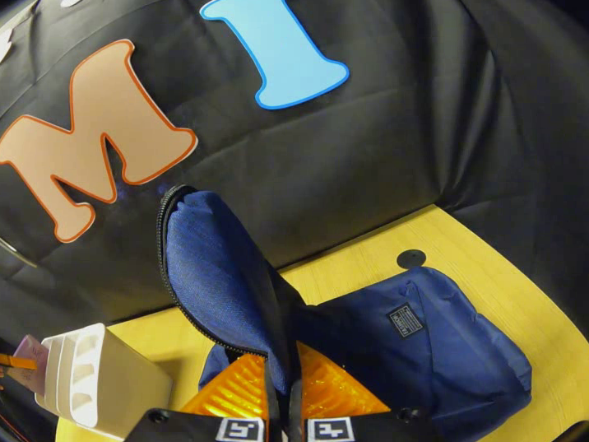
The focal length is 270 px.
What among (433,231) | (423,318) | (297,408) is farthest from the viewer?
(433,231)

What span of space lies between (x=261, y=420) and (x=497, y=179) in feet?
2.218

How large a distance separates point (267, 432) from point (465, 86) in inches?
24.12

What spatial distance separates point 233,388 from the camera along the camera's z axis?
84mm

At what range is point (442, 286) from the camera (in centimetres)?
28.5

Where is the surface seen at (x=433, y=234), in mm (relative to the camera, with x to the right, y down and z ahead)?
(277, 26, 470)

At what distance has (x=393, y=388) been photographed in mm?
212

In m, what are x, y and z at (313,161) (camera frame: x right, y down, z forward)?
(0.032, -0.115, 0.439)

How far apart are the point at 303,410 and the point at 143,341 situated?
2.073ft

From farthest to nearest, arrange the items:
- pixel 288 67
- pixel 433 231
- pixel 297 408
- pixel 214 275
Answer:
pixel 433 231, pixel 288 67, pixel 214 275, pixel 297 408

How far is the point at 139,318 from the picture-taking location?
1.938ft

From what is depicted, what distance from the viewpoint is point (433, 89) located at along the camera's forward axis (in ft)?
1.292

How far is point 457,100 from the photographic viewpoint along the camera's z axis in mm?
399

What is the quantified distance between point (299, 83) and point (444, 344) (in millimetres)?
455

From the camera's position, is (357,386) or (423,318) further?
(423,318)

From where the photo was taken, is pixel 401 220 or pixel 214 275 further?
pixel 401 220

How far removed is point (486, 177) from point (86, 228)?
87.0 cm

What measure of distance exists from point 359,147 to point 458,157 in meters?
0.239

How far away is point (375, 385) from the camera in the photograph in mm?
221

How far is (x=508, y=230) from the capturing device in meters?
0.501

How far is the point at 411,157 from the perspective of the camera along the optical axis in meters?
0.465

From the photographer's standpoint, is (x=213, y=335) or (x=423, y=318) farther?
(x=423, y=318)

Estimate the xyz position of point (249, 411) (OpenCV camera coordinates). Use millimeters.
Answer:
(-16, 77, 69)
